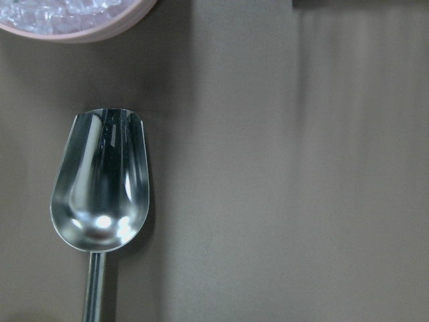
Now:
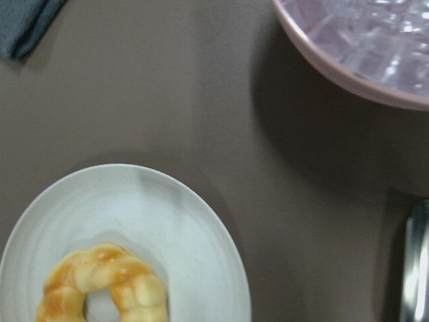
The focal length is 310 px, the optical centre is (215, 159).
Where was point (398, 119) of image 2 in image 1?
[93, 54]
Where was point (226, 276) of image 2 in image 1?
out of view
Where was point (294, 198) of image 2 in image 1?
[23, 103]
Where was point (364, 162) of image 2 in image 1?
[69, 81]
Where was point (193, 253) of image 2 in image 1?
out of view
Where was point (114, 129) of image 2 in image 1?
out of view
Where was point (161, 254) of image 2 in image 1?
out of view
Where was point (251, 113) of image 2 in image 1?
out of view
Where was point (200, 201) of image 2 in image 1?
out of view
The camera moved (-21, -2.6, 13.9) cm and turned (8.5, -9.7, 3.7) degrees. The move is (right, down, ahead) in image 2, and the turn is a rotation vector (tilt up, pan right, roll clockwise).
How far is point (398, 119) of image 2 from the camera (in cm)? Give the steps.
Match in image 1: (93, 54)
Lens distortion: small
Corrected for the turn = (93, 54) rotated by (-8.5, 9.7, -3.7) degrees = (149, 113)
Shift in x = 149 − 398 = -249 px
Pixels from centre = 149 − 215 = -66 px
Depth = (focal length × move right − pixels from centre × move ahead) ÷ shift = (310 × (-21) − (-66) × 13.9) ÷ (-249) = (-6510 − (-917.4)) ÷ (-249) = -5592.6 ÷ (-249) = 22.5 cm
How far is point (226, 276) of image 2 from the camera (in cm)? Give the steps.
Match in image 1: out of view, so can't triangulate
Depth ≈ 22.4 cm
